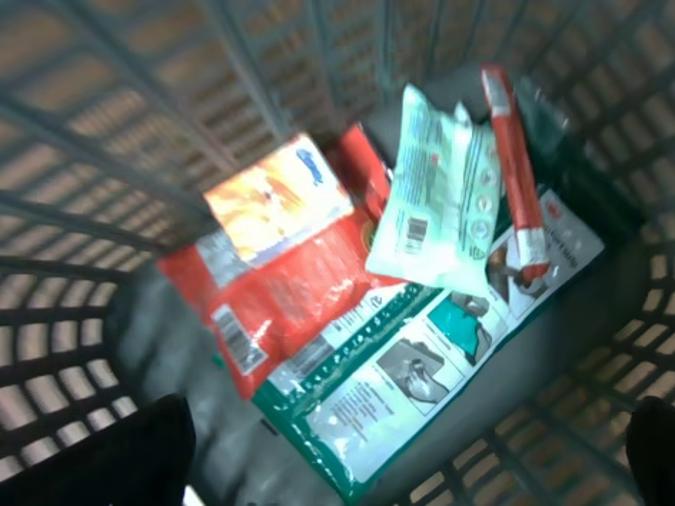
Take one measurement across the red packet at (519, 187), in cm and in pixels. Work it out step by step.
True span ≈ 15.6 cm
Endpoints: (495, 67), (538, 277)
Span in the image = sqrt((538 - 495)^2 + (277 - 67)^2) = 214 px
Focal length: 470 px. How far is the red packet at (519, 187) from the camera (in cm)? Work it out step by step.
Distance = focal length * true span / span in the image = 470 * 15.6 / 214 = 34.3 cm
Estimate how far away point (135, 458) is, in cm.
7.9
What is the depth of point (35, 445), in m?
0.224
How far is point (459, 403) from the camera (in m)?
0.332
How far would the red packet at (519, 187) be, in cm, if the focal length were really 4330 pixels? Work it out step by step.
Distance = focal length * true span / span in the image = 4330 * 15.6 / 214 = 315.6 cm
